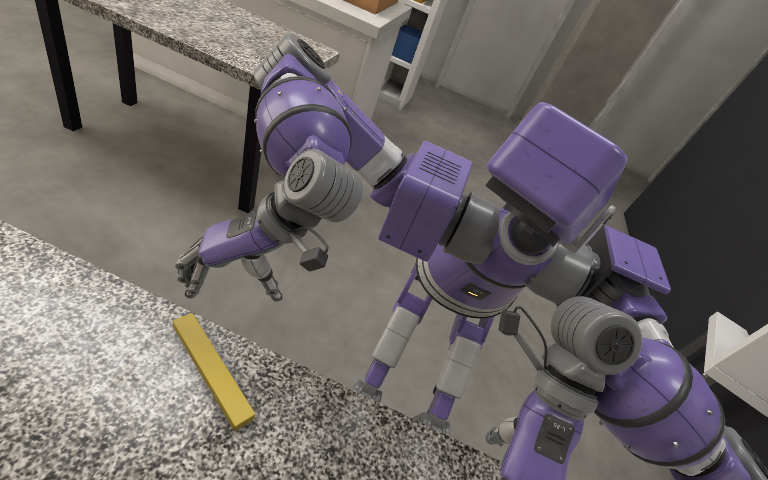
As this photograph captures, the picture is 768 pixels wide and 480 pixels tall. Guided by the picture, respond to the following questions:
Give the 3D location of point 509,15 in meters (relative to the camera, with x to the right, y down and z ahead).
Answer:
(1.146, -2.051, 3.832)

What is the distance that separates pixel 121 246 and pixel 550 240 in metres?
1.83

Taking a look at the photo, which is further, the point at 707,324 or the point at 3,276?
the point at 707,324

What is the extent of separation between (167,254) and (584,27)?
284.4 cm

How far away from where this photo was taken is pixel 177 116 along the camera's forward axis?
2.60 m

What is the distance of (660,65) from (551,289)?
4.01 m

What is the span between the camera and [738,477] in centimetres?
46.2

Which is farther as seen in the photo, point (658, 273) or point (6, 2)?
point (6, 2)

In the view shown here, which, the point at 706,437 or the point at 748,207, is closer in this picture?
the point at 706,437

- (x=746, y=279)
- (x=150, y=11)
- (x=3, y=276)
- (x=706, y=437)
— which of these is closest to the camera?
(x=706, y=437)

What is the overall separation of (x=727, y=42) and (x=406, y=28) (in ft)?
8.74

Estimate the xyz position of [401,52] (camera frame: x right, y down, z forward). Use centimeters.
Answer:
(14.1, -151.4, 338.7)

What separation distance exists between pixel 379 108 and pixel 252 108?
189.9 centimetres

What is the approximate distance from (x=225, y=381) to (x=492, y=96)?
4182 millimetres

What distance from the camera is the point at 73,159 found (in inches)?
82.29

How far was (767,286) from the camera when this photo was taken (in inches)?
75.09

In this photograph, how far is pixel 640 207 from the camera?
10.842ft

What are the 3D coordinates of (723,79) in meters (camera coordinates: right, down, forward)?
(2.935, -1.388, 3.627)

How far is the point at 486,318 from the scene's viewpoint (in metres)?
1.20

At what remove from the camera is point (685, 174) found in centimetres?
291.8

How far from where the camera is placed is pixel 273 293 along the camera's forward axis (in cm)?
58.2

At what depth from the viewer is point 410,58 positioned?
3.39 meters

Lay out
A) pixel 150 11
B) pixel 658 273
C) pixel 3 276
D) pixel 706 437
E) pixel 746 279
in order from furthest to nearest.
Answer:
1. pixel 746 279
2. pixel 150 11
3. pixel 3 276
4. pixel 658 273
5. pixel 706 437
